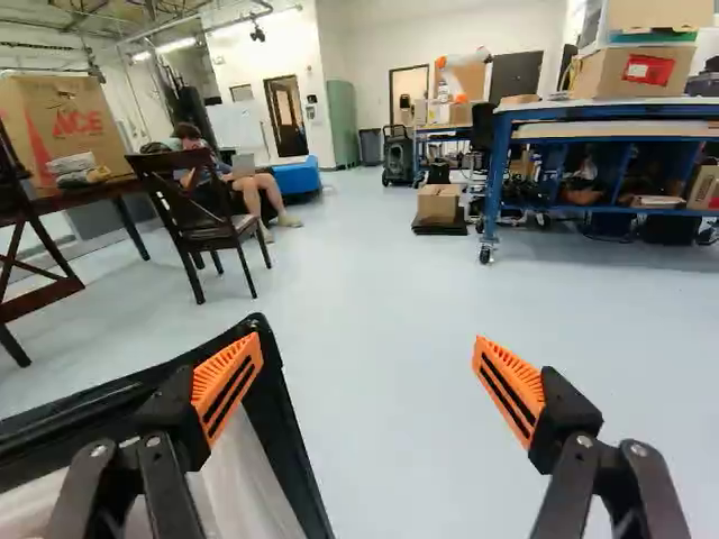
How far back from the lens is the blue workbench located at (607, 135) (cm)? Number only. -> 145.0
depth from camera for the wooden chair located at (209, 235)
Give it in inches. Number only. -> 61.2
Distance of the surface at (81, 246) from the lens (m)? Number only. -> 2.632
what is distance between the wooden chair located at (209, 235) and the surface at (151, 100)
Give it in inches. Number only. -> 333.3
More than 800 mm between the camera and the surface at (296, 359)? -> yep
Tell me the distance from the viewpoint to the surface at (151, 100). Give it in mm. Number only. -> 6867
